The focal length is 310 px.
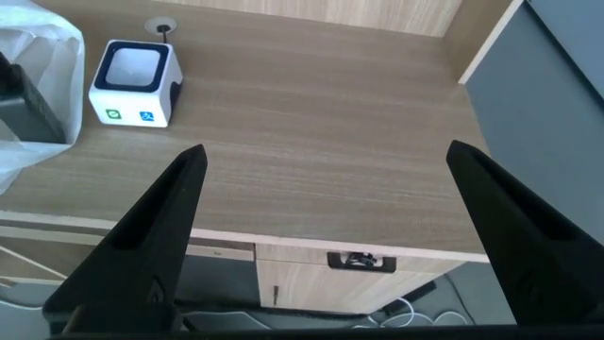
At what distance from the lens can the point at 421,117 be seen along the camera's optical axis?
1.784ft

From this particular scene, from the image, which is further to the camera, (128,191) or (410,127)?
(410,127)

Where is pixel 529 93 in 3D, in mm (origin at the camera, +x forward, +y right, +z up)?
(1782, 1308, 433)

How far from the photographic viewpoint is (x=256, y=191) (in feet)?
1.382

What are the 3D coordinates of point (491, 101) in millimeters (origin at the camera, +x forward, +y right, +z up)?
(1697, 1032, 370)

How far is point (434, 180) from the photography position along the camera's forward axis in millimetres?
471

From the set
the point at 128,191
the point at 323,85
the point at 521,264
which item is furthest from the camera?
the point at 323,85

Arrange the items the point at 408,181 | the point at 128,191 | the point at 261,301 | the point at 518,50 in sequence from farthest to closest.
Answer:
1. the point at 518,50
2. the point at 261,301
3. the point at 408,181
4. the point at 128,191

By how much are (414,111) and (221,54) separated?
36.3 cm

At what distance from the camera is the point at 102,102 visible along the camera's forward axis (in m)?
0.417

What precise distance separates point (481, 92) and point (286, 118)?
64.48 inches

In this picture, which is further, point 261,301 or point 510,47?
point 510,47

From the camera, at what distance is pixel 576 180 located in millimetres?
1454

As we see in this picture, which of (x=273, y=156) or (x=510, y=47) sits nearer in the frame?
(x=273, y=156)

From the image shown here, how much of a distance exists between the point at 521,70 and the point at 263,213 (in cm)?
215.0

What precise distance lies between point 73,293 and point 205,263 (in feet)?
3.465

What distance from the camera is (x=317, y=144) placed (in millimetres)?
480

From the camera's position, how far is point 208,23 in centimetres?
60.4

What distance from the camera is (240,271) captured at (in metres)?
1.045

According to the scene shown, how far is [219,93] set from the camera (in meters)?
0.510

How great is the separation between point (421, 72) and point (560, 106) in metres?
1.681

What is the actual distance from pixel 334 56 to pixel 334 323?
2.858 feet

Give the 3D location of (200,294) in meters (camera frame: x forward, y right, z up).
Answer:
(0.993, -0.329, -0.403)
